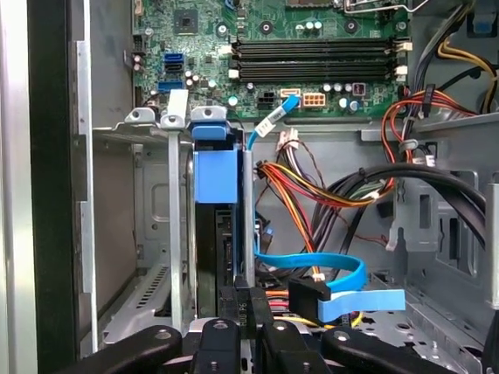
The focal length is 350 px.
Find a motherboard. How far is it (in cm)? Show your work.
Location: (246, 31)
Edge pixels: (134, 37), (406, 37)
Span in pixels = 406 − 134 = 272 px
Physical span ≈ 23.6 cm
Distance = focal length × physical span / span in pixels = 350 × 23.6 / 272 = 30.4 cm
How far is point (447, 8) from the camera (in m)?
0.29
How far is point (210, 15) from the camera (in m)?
0.31
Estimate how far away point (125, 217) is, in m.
0.29
